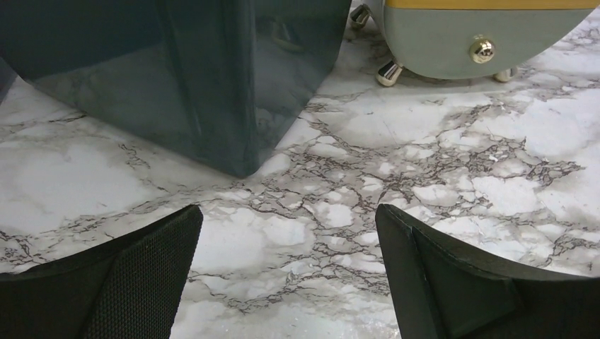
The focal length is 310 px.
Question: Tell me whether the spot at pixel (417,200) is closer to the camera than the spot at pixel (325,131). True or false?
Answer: true

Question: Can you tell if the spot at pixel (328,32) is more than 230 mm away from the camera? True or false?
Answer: true

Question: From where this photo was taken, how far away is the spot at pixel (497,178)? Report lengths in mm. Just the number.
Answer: 282

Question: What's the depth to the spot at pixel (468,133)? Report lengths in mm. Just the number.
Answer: 316

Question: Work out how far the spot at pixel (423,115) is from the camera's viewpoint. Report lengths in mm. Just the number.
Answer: 327

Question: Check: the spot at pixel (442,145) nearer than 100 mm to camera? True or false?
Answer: false

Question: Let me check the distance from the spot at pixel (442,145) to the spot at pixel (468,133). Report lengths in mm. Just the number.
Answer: 40

